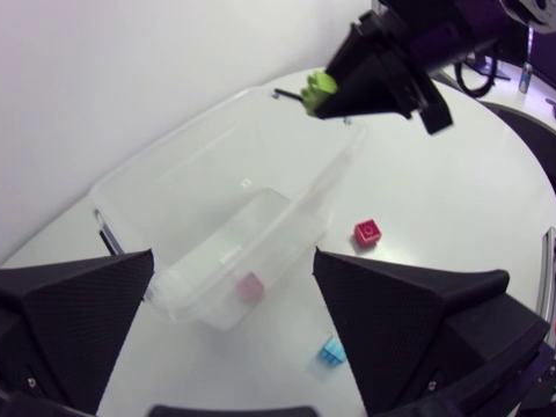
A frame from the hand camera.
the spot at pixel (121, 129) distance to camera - 483mm
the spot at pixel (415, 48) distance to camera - 148mm
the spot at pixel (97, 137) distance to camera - 447mm
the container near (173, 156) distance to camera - 295mm
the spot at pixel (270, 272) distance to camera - 313mm
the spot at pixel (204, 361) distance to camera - 281mm
